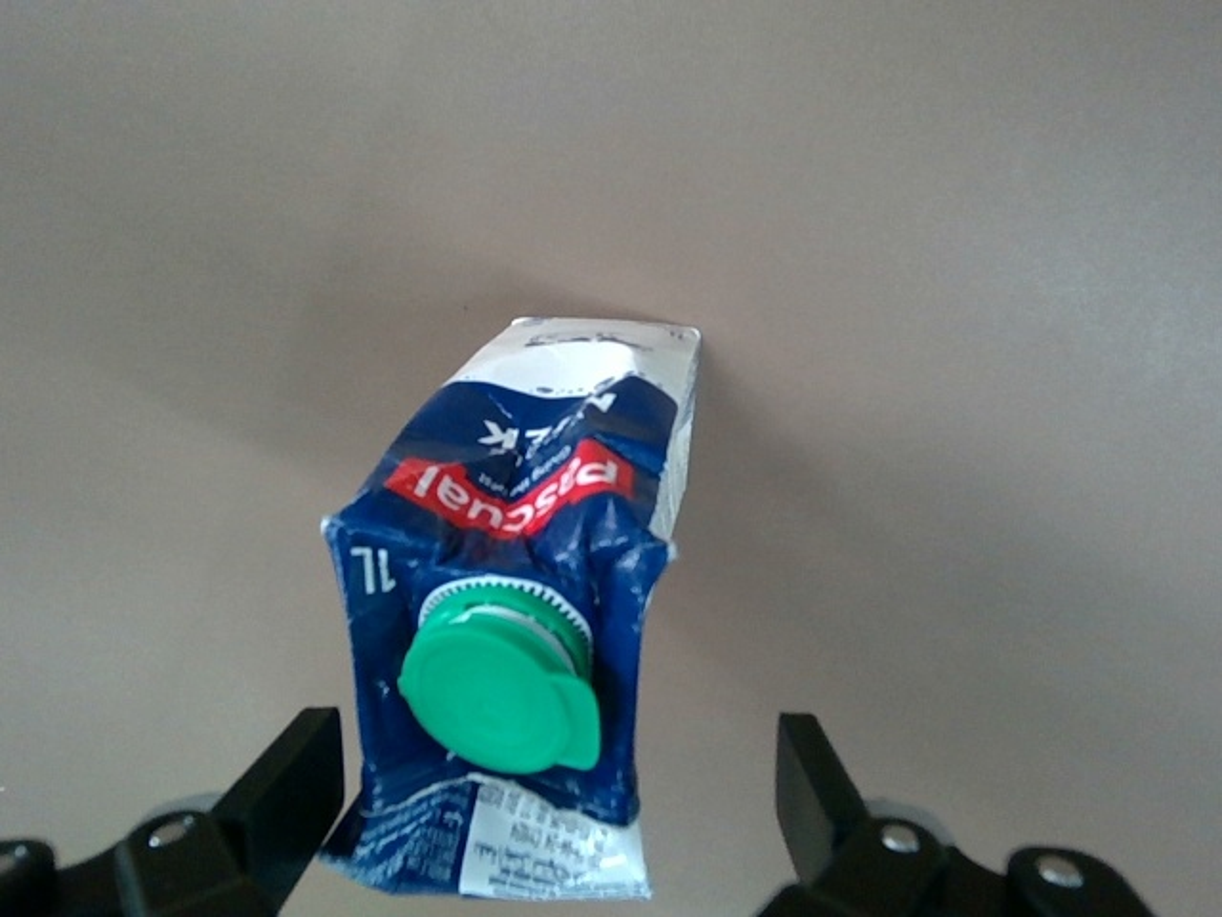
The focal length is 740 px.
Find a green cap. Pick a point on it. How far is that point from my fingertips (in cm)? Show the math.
Where the fingertips would meet: at (567, 730), depth: about 16.4 cm
Green cap: at (493, 679), depth: about 11.6 cm
Forward = object depth - fingertip depth = 11.6 - 16.4 = -4.8 cm
Right of the fingertips: about -0.8 cm
Down from the fingertips: about -2.6 cm
Straight-line distance = sqrt(forward^2 + right^2 + down^2) = sqrt((-4.8)^2 + (-0.8)^2 + (-2.6)^2) = 5.5 cm
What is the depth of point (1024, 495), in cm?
29.8
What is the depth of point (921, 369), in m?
0.28
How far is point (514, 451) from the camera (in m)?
0.17
